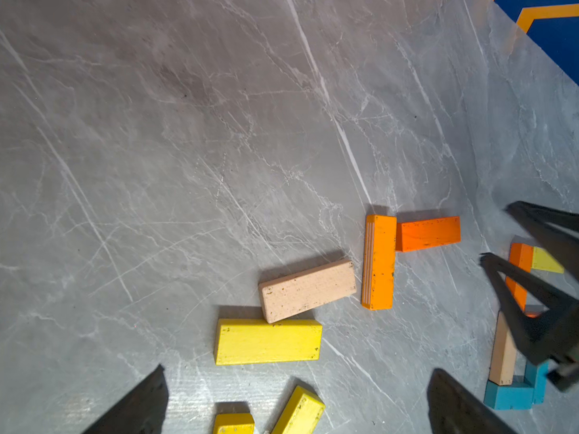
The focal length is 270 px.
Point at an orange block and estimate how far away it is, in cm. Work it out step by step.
Position in the image: (381, 225)
Edge pixels: (364, 262), (394, 263)
Size in the image = √((394 − 364)² + (263 − 262)²) = 30 px
Physical size ≈ 3.1 cm
Depth = focal length × physical size ÷ size in the image = 270 × 3.1 ÷ 30 = 27.9 cm
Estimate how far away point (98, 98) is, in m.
0.177
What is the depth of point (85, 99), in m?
0.174
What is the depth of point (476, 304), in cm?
34.5
